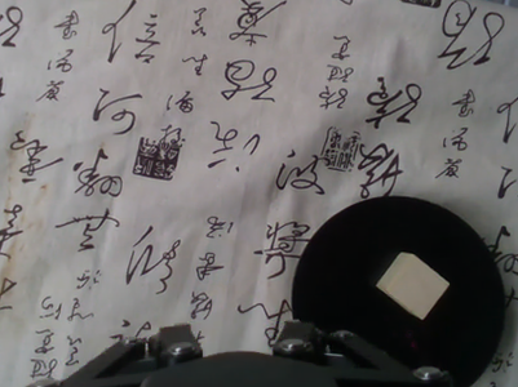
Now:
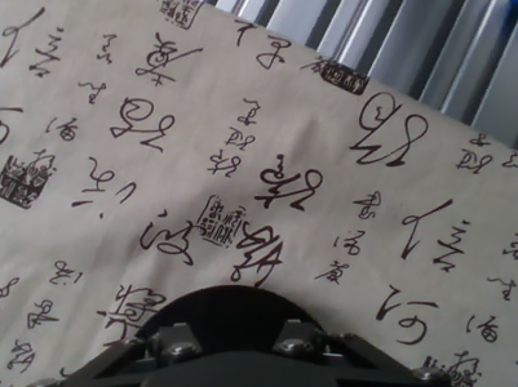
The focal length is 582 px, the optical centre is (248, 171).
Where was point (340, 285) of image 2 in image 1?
[459, 178]
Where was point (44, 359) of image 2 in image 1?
[221, 302]
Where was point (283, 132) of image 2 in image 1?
[376, 57]
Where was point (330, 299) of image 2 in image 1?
[454, 191]
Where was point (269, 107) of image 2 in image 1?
[358, 39]
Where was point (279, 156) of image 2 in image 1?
[380, 79]
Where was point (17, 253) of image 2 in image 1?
[172, 219]
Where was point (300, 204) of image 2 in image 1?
[405, 117]
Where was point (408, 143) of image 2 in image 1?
[490, 40]
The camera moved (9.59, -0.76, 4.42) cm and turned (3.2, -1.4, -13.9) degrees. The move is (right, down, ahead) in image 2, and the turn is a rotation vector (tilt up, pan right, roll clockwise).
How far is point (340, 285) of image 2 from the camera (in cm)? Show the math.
In image 1: (459, 178)
Lens distortion: small
Corrected for the turn = (459, 178) rotated by (-3.2, 1.4, 13.9) degrees = (464, 263)
Disparity in x = 464 - 340 = 124 px
Pixels from centre = 464 - 248 = 216 px
Depth = (focal length × move right - pixels from centre × move ahead) / disparity = (582 × 9.59 - 216 × 4.42) / 124 = (5581.38 - 954.72) / 124 = 4626.66 / 124 = 37.3 cm
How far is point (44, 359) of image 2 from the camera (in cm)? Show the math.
In image 1: (221, 302)
Lens distortion: small
Corrected for the turn = (221, 302) rotated by (-3.2, 1.4, 13.9) degrees = (200, 327)
Disparity in x = 200 - 44 = 156 px
Pixels from centre = 200 - 248 = -48 px
Depth = (focal length × move right - pixels from centre × move ahead) / disparity = (582 × 9.59 - (-48) × 4.42) / 156 = (5581.38 - (-212.16)) / 156 = 5793.54 / 156 = 37.1 cm
